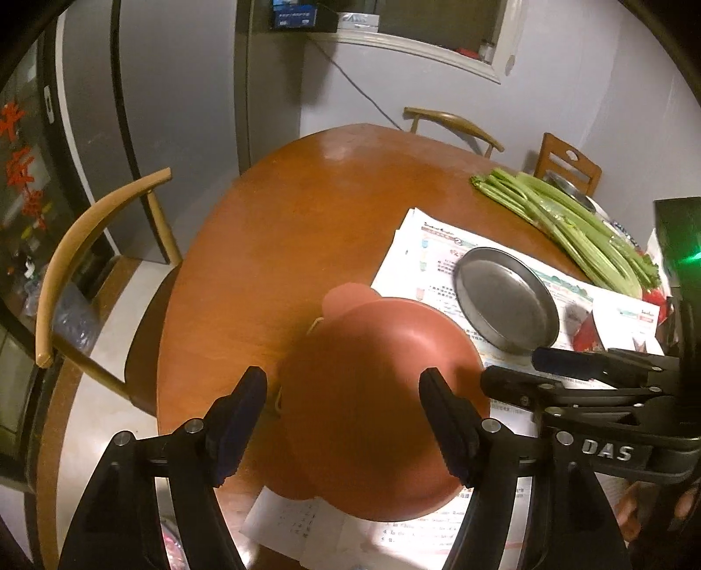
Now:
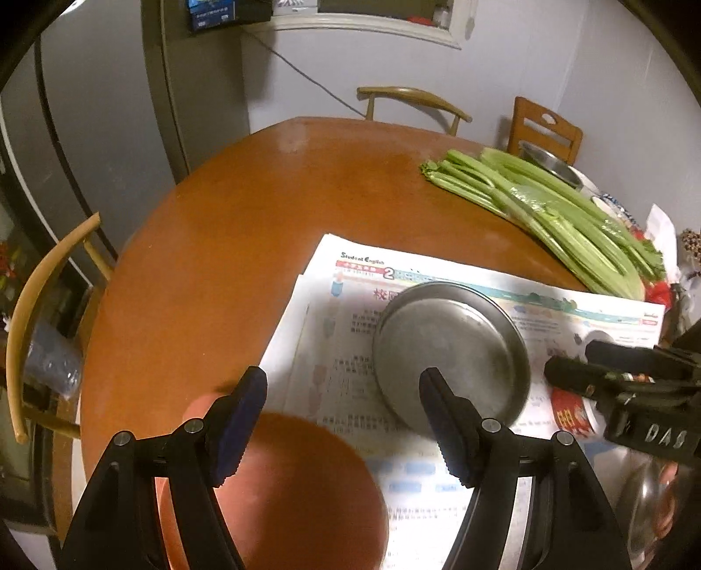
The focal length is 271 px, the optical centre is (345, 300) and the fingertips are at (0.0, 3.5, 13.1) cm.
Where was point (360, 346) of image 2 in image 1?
[445, 280]
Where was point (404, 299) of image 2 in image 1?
[473, 256]
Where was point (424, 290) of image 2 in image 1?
[486, 253]
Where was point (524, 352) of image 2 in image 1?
[554, 309]
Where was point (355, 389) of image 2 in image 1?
[444, 306]
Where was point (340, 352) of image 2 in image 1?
[432, 281]
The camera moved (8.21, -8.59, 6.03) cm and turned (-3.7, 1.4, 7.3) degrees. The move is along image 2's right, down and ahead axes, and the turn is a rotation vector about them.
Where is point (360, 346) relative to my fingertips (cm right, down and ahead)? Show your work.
In image 1: (445, 280)
Lens distortion: small
Corrected for the turn = (445, 280) rotated by (3.7, -1.4, -7.3) degrees = (434, 250)
Disparity in y = 250 - 346 = -96 px
Pixels from centre = 250 - 300 = -50 px
Depth = (focal length · move down - pixels from centre · move ahead) / disparity = (271 · (-8.59) - (-50) · 6.03) / (-96) = (-2327.89 - (-301.5)) / (-96) = -2026.39 / (-96) = 21.1 cm
Right of the camera = (x - centre x) · depth / focal length = (360 - 345) · 21.1 / 271 = 1.2 cm
Down from the camera = (y - centre y) · depth / focal length = (346 - 300) · 21.1 / 271 = 3.6 cm
From the fingertips = (right, down, depth) - fingertips = (1.2, 3.6, 21.1) - (0.0, 3.5, 13.1) = (1.2, 0.1, 8.0) cm
Between the fingers? no
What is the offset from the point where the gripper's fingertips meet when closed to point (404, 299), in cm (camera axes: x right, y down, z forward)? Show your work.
In image 1: (473, 256)
Lens distortion: too large to triangulate
Depth ≈ 22.0 cm
Right of the camera = (x - centre x) · depth / focal length = (404 - 345) · 22.0 / 271 = 4.8 cm
Down from the camera = (y - centre y) · depth / focal length = (299 - 300) · 22.0 / 271 = -0.1 cm
From the fingertips = (right, down, depth) - fingertips = (4.8, -0.1, 22.0) - (0.0, 3.5, 13.1) = (4.8, -3.6, 8.9) cm
Between the fingers? no
